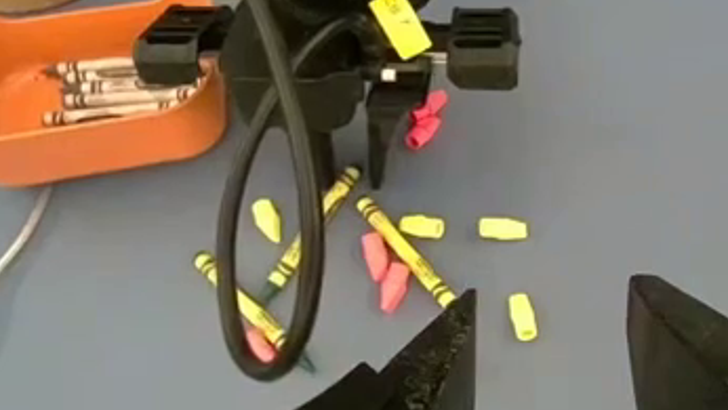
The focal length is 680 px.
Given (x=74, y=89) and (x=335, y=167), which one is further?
(x=74, y=89)

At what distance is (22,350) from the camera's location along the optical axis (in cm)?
38.1

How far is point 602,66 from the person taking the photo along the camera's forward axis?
39.8 centimetres

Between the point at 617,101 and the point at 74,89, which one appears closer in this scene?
the point at 617,101

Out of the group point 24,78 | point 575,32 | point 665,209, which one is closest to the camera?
point 665,209

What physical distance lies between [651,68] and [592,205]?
10.2 cm

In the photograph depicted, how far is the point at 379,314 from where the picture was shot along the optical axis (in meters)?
0.355

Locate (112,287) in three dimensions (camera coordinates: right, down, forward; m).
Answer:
(-0.131, 0.043, 0.389)

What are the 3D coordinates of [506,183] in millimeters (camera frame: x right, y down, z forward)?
(80, -12, 375)

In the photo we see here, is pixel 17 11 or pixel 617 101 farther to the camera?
pixel 17 11

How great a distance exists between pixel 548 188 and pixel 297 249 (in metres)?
0.140

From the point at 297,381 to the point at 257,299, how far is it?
0.050 metres

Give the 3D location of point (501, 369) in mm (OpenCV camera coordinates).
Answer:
(68, 81, 331)

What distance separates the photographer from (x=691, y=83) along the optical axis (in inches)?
15.05

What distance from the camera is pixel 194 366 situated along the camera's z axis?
361mm

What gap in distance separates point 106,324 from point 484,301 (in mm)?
197

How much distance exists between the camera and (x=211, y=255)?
38.4 cm

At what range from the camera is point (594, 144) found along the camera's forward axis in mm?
376

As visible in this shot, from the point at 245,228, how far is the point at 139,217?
61 mm

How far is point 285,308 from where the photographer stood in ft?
1.200

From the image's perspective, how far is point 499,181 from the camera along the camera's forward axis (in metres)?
0.376

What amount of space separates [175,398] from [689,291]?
26.3cm

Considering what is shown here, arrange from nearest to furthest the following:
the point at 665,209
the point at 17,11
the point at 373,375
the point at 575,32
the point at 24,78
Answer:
1. the point at 373,375
2. the point at 665,209
3. the point at 575,32
4. the point at 24,78
5. the point at 17,11
